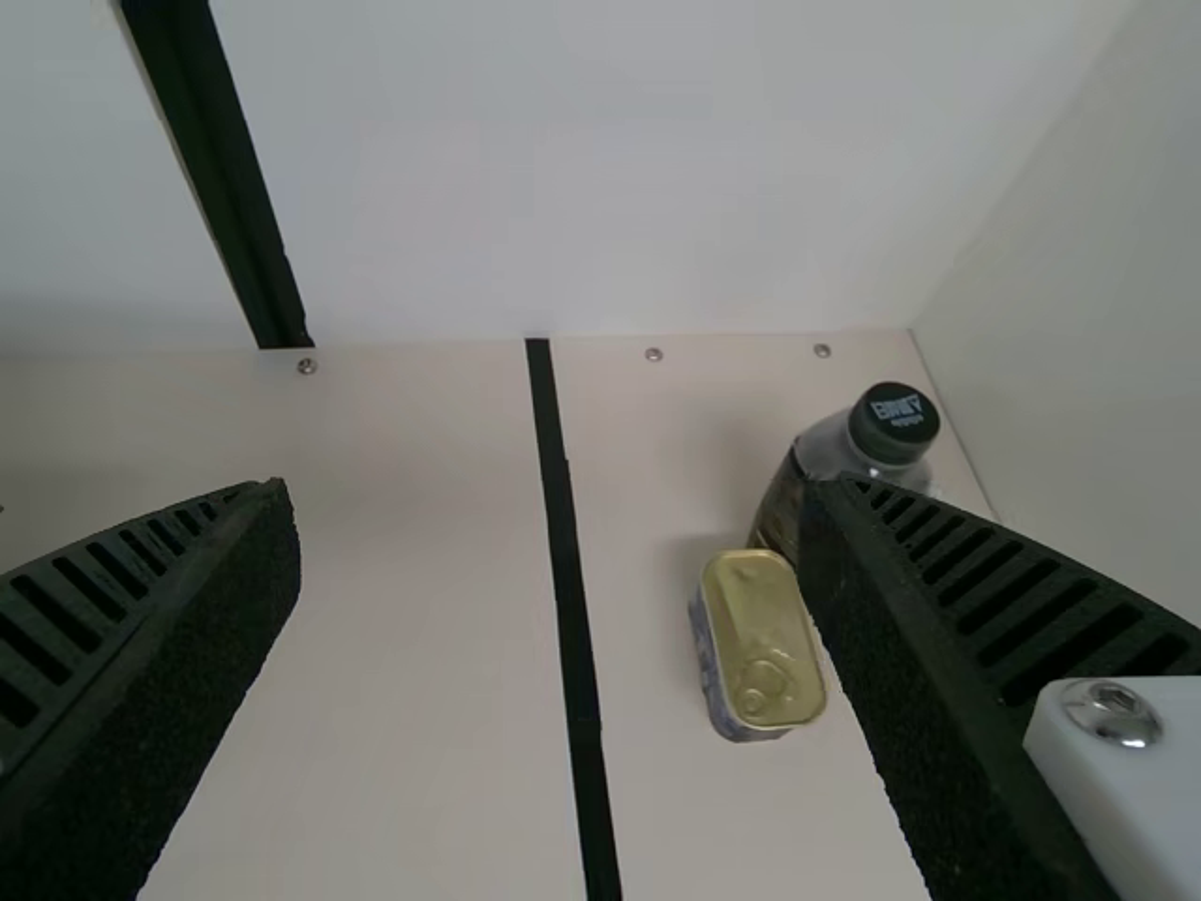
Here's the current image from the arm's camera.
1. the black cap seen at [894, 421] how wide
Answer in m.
Around 0.04 metres
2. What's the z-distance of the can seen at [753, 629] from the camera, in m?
Around 0.41 metres
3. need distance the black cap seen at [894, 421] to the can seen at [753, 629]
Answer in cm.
Around 14 centimetres
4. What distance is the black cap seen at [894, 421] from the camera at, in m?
Around 0.35 metres
